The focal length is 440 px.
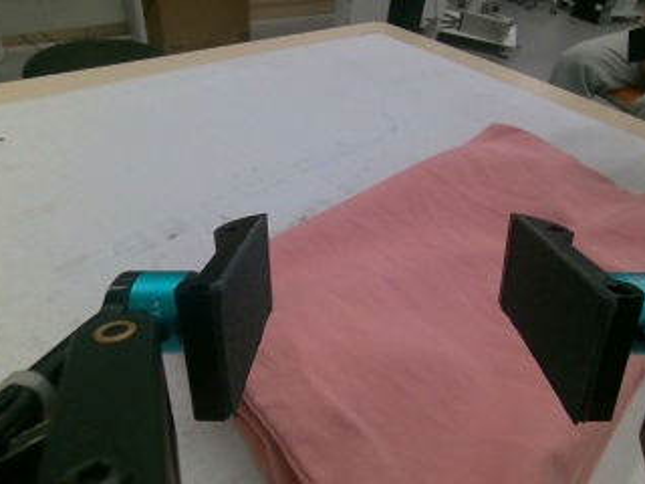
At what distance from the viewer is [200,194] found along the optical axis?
0.282m

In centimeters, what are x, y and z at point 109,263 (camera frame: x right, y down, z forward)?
(-10.9, 1.1, 23.1)

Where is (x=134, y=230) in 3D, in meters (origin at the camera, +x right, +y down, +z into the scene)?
(-0.105, -0.006, 0.251)

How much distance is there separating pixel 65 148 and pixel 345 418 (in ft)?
0.872

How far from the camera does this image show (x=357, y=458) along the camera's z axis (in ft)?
0.513

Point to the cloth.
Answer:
(426,311)

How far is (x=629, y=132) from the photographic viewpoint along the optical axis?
0.450 m

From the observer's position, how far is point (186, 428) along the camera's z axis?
16.9 centimetres

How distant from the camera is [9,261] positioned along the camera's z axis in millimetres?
226

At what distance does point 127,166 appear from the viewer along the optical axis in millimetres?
297

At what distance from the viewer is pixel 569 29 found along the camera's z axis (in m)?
3.564

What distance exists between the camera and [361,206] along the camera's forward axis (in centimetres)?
27.2

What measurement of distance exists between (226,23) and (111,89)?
220.3cm

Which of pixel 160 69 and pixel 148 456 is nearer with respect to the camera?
pixel 148 456

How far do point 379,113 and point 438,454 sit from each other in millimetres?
305

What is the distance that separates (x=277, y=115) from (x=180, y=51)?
2103 millimetres

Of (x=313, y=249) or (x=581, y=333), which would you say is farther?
(x=313, y=249)

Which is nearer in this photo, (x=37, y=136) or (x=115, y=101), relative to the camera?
(x=37, y=136)
